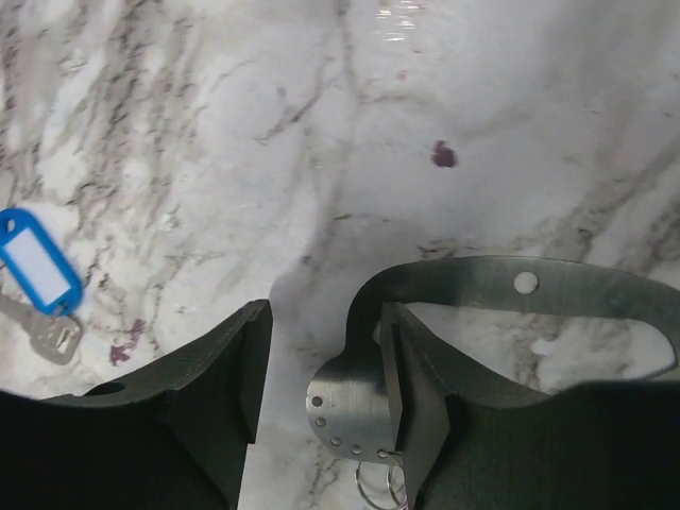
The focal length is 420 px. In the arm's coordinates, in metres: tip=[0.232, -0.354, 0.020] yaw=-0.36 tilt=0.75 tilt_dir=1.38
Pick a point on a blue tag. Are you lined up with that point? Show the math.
Blue tag: pixel (32, 255)
Spot straight below the gripper: (328, 307)
Offset right in the picture ≈ -0.122 m
Offset up in the picture ≈ 0.017 m
Picture right, in the arm's axes = (cos(yaw), sin(yaw)) = (cos(-0.36), sin(-0.36)) = (0.936, -0.352)
Picture up, in the arm's axes = (-sin(yaw), cos(yaw)) = (0.352, 0.936)
Move = offset right × picture right + offset up × picture up = -0.122 × (0.936, -0.352) + 0.017 × (0.352, 0.936) = (-0.108, 0.059) m
Target = tip + move = (0.232, -0.354) + (-0.108, 0.059) = (0.124, -0.295) m
Distance to move = √((-0.108)² + 0.059²) = 0.123 m
Lined up (within 0.02 m)? 0.123 ≥ 0.02, so no
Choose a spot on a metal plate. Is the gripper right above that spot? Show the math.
Metal plate: pixel (347, 411)
Spot straight below the gripper: (328, 307)
Offset right in the picture ≈ 0.008 m
Offset up in the picture ≈ -0.041 m
Picture right, in the arm's axes = (cos(yaw), sin(yaw)) = (cos(-0.36), sin(-0.36)) = (0.936, -0.352)
Picture up, in the arm's axes = (-sin(yaw), cos(yaw)) = (0.352, 0.936)
Move = offset right × picture right + offset up × picture up = 0.008 × (0.936, -0.352) + (-0.041) × (0.352, 0.936) = (-0.007, -0.041) m
Target = tip + move = (0.232, -0.354) + (-0.007, -0.041) = (0.225, -0.395) m
Distance to move = √((-0.007)² + (-0.041)²) = 0.042 m
Lined up (within 0.02 m)? 0.042 ≥ 0.02, so no
